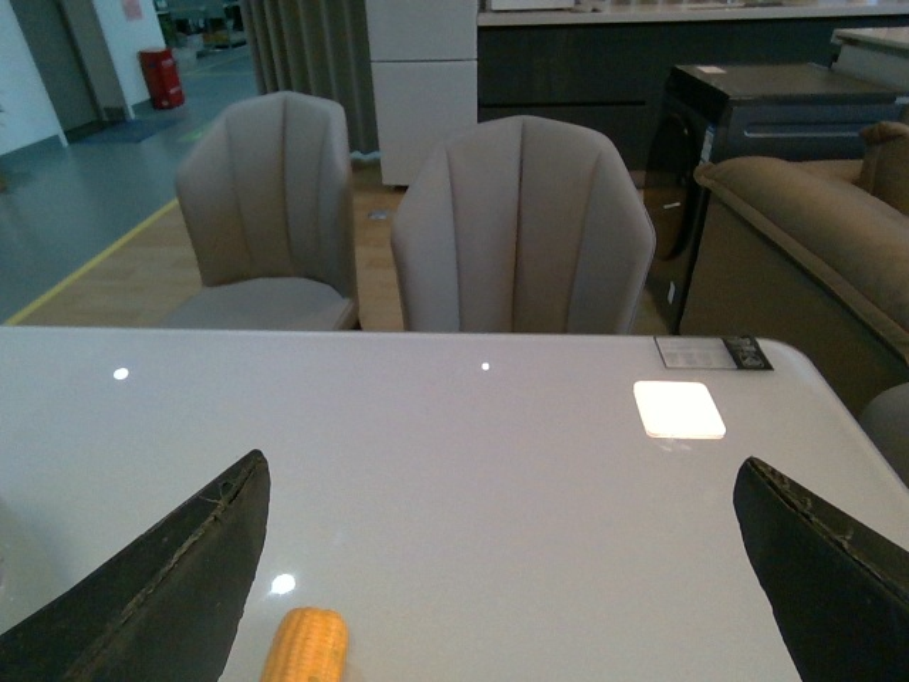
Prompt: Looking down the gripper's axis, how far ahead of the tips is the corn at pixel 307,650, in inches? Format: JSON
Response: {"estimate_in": 5.7}

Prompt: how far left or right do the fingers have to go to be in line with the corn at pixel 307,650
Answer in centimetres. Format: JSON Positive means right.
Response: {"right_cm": -10.6}

